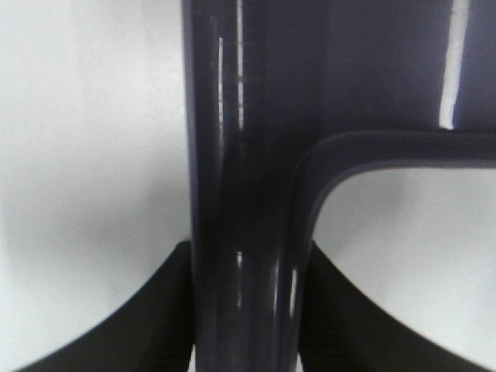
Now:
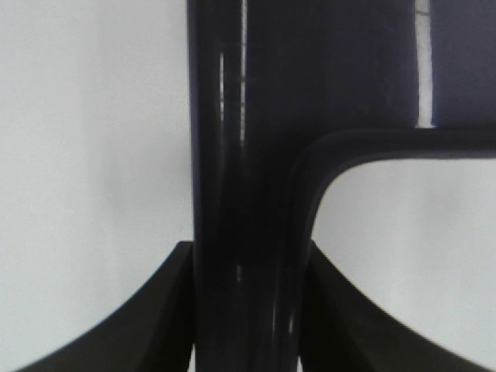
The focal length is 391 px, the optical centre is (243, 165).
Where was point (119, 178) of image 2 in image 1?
[15, 211]
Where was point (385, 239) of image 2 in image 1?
[429, 324]
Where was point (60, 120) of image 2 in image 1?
out of view
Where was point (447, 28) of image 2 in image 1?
out of view
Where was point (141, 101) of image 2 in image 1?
[45, 90]
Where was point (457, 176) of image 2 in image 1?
out of view
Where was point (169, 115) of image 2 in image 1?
[97, 118]
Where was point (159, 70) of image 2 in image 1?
[75, 36]
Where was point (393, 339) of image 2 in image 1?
on the gripper
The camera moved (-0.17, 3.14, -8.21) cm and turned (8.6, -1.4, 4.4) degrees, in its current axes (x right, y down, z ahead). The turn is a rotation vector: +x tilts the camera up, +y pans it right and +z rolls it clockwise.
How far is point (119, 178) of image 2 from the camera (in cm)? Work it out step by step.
In image 1: (15, 211)
Lens distortion: small
Corrected for the turn = (15, 211) rotated by (-8.6, 1.4, -4.4) degrees = (27, 288)
Parallax in y = 288 - 178 = 110 px
Pixels from centre = 288 - 165 = 123 px
Depth = (focal length * move down - pixels from centre * move ahead) / parallax = (391 * 3.14 - 123 * (-8.21)) / 110 = (1227.74 - (-1009.83)) / 110 = 2237.57 / 110 = 20.3 cm
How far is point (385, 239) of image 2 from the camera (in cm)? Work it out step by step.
In image 1: (429, 324)
Lens distortion: small
Corrected for the turn = (429, 324) rotated by (-8.6, 1.4, -4.4) degrees = (471, 383)
Parallax in y = 383 - 239 = 144 px
Pixels from centre = 383 - 165 = 218 px
Depth = (focal length * move down - pixels from centre * move ahead) / parallax = (391 * 3.14 - 218 * (-8.21)) / 144 = (1227.74 - (-1789.78)) / 144 = 3017.52 / 144 = 21.0 cm
